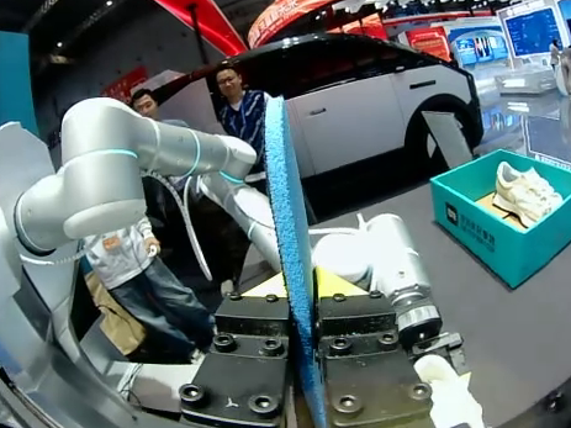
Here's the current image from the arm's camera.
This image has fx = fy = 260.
point (x=411, y=193) z distance from camera (meters) = 0.92
depth reading for point (x=333, y=94) (meters) = 2.33
point (x=173, y=339) range from camera (meters) = 1.36
point (x=519, y=120) depth (from camera) (meters) = 3.28
point (x=204, y=288) distance from viewpoint (meters) = 2.33
distance camera to point (x=99, y=53) (meters) = 4.34
